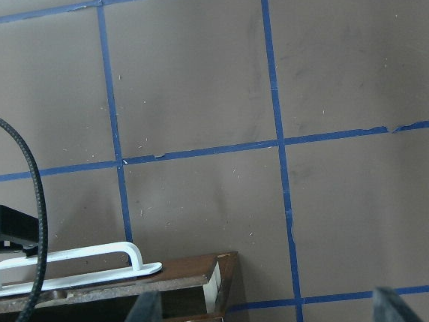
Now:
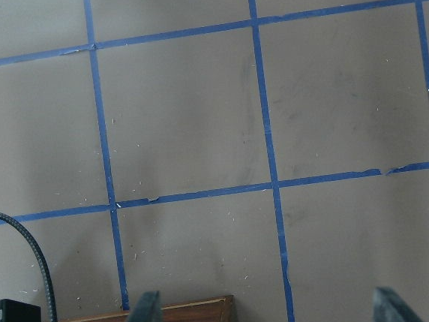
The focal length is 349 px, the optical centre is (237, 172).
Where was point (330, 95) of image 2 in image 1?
[337, 52]
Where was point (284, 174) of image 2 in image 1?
[290, 131]
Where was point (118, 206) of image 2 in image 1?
[125, 162]
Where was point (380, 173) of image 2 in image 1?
[387, 130]
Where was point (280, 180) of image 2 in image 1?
[286, 137]
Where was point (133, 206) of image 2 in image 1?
[139, 163]
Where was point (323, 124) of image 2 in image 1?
[330, 81]
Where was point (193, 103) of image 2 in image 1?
[200, 60]
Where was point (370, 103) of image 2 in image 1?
[378, 60]
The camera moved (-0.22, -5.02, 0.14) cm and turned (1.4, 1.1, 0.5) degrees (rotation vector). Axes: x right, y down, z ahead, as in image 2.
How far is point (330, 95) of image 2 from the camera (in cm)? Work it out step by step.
Same point in image 1: (337, 52)
Lens distortion: small
Without the rotation = (337, 52) rotated by (-1.4, -1.1, -0.5) degrees = (328, 61)
Disparity in y = 61 - 95 = -34 px
Pixels from centre = 61 - 172 = -111 px
Depth = (focal length × move down - pixels from centre × move ahead) / disparity = (349 × (-5.02) - (-111) × 0.14) / (-34) = (-1751.98 - (-15.54)) / (-34) = -1736.44 / (-34) = 51.1 cm
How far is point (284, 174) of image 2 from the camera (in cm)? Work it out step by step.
Same point in image 1: (290, 131)
Lens distortion: small
Without the rotation = (290, 131) rotated by (-1.4, -1.1, -0.5) degrees = (283, 139)
Disparity in y = 139 - 174 = -35 px
Pixels from centre = 139 - 172 = -33 px
Depth = (focal length × move down - pixels from centre × move ahead) / disparity = (349 × (-5.02) - (-33) × 0.14) / (-35) = (-1751.98 - (-4.62)) / (-35) = -1747.36 / (-35) = 49.9 cm
